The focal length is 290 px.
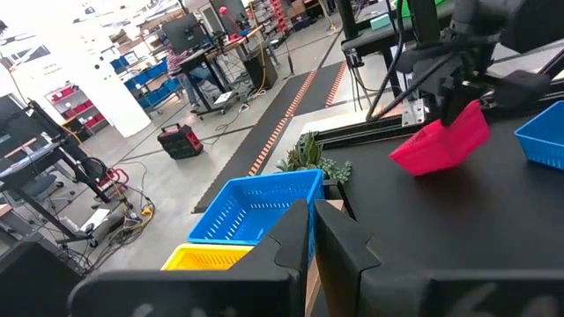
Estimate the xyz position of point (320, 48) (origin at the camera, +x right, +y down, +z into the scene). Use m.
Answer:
(0.616, -1.931, 4.894)

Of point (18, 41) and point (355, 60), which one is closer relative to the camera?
point (355, 60)

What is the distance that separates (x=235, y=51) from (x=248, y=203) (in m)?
4.659

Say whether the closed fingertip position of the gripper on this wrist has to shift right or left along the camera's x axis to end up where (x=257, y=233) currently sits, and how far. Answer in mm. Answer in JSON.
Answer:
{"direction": "left", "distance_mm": 47}

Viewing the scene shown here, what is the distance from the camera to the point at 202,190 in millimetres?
2766

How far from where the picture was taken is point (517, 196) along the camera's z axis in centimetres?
43.5

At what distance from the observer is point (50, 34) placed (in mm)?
4189

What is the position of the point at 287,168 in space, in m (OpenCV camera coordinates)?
(0.007, 0.016, 0.620)

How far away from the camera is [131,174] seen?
3967mm

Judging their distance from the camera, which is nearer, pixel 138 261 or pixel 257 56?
pixel 138 261

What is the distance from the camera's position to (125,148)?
513.0 cm

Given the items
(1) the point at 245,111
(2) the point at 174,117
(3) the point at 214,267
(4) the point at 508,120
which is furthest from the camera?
(2) the point at 174,117

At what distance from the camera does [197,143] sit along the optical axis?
11.598 feet

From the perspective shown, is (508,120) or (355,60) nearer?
(508,120)

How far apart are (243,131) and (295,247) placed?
11.359 feet

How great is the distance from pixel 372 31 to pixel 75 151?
3.118 m

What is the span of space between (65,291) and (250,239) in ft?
8.147

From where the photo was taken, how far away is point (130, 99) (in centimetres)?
502.2

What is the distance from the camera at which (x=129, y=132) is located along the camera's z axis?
5.147 meters

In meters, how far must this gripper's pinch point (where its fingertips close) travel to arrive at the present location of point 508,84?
0.349

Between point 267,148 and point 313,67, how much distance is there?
206.6 cm

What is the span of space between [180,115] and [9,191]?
2693mm

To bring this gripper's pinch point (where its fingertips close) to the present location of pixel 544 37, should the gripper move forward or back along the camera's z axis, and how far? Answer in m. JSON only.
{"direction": "forward", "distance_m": 0.161}

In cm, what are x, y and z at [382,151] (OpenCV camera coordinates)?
(23.0, -2.4, 67.3)

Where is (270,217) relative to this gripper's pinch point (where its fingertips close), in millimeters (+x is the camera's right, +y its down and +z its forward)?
(-29, 61, 293)

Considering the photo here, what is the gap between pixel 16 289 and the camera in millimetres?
1849

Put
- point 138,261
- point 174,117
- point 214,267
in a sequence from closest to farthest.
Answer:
point 214,267 < point 138,261 < point 174,117
